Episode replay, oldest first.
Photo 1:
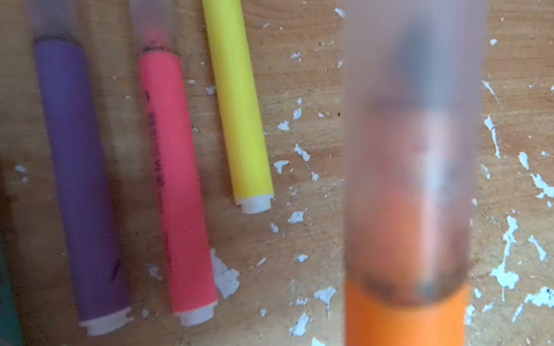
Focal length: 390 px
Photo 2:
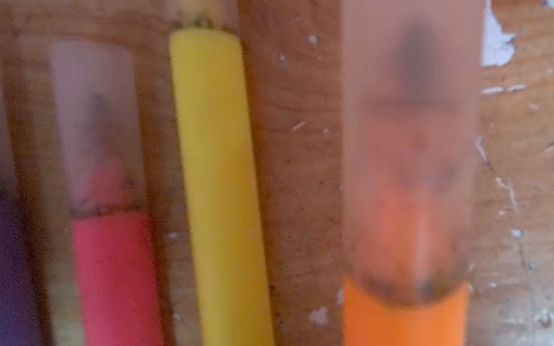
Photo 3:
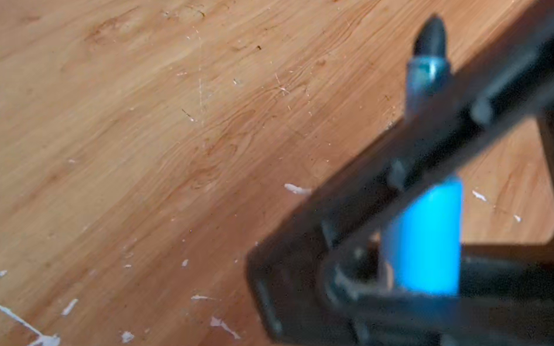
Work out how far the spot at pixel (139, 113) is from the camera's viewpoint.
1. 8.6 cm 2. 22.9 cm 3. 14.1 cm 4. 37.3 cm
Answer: 4. 37.3 cm
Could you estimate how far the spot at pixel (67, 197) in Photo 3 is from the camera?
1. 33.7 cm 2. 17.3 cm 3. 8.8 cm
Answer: 1. 33.7 cm
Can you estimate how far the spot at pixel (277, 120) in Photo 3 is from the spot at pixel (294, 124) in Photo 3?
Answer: 1.5 cm
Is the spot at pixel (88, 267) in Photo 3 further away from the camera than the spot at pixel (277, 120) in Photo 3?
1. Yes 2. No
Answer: 2. No
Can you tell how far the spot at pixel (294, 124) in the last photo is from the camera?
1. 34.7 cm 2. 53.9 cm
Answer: 1. 34.7 cm
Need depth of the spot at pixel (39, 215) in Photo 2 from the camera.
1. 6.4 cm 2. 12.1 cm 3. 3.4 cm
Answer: 2. 12.1 cm
